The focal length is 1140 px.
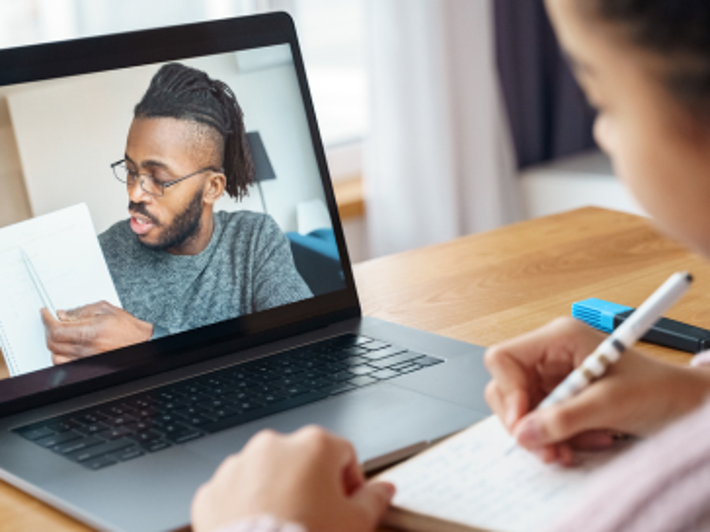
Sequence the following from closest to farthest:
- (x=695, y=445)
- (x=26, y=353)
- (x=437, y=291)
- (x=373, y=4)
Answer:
(x=695, y=445), (x=26, y=353), (x=437, y=291), (x=373, y=4)

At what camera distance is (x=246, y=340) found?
3.33 feet

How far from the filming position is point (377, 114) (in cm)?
237

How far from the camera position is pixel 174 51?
1.01 meters

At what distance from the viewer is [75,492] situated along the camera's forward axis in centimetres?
75

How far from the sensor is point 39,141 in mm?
937

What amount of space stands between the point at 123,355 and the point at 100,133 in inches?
7.4

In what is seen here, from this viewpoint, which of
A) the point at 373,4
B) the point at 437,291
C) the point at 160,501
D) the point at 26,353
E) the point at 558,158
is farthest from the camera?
the point at 558,158

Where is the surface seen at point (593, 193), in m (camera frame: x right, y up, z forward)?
(0.52, 0.16, 2.50)

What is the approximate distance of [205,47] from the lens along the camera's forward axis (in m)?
1.02

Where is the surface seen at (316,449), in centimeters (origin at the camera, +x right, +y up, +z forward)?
(-2, -11, 67)

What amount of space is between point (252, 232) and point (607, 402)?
394 millimetres

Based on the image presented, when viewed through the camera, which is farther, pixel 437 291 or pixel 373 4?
pixel 373 4

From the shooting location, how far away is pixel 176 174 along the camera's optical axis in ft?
3.24

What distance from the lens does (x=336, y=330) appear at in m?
1.07

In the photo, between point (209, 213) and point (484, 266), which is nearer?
point (209, 213)

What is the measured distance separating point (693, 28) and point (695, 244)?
0.44 ft

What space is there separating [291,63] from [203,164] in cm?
15

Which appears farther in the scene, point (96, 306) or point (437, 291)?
point (437, 291)

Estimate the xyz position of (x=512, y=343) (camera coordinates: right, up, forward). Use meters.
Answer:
(0.11, -0.06, 0.82)

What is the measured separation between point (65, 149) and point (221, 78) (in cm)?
16

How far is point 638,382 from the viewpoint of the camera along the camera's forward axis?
0.77 metres

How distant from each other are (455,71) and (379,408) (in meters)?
1.68
